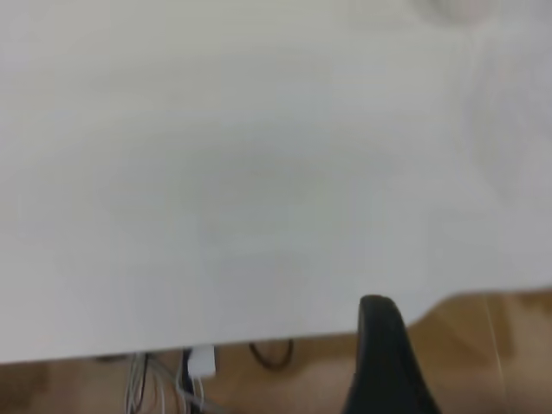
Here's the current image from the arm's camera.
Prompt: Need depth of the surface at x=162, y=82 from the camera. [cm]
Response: Maybe 52.1 cm.

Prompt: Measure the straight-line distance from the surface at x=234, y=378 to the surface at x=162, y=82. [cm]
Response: Close to 74.1 cm.

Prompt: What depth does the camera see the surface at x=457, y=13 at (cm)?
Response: Somewhere near 52.9 cm.

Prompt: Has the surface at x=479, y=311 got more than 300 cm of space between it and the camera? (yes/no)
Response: No.

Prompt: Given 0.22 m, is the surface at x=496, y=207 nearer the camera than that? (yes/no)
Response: No.

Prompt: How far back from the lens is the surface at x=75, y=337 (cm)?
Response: I'd estimate 45.6 cm.

